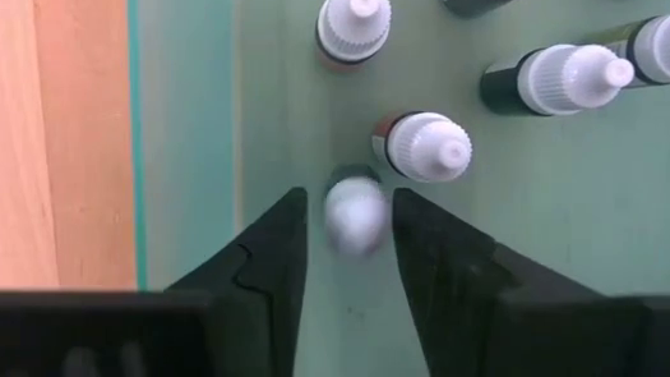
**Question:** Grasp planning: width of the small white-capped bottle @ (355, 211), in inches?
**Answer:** Somewhere near 0.6 inches.

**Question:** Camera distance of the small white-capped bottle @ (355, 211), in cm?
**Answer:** About 9.6 centimeters from the camera.

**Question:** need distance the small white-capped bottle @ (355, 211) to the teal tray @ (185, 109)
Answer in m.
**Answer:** 0.066 meters

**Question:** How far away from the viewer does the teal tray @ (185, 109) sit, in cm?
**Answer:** About 13.0 centimeters from the camera.

